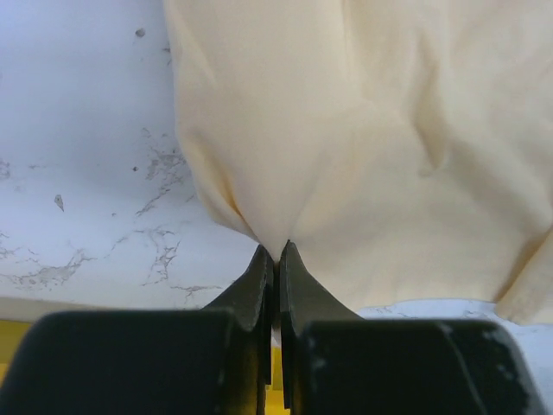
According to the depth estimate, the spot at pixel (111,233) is 237 millimetres from the camera.
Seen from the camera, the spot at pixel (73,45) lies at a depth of 189 millimetres.
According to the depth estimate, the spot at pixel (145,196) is 225 millimetres from the camera.
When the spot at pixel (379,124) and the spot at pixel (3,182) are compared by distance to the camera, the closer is the spot at pixel (379,124).
